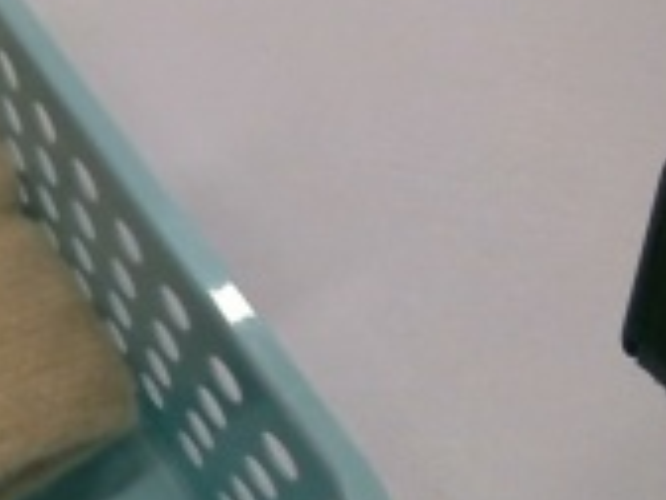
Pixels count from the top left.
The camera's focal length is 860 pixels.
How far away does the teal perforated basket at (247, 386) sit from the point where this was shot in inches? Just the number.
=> 5.5
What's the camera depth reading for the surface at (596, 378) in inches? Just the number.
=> 9.5
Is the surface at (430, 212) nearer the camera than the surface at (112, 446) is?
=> no
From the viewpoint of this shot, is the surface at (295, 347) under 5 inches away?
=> no
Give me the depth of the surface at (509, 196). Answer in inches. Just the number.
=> 10.3
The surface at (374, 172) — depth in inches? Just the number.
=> 10.0
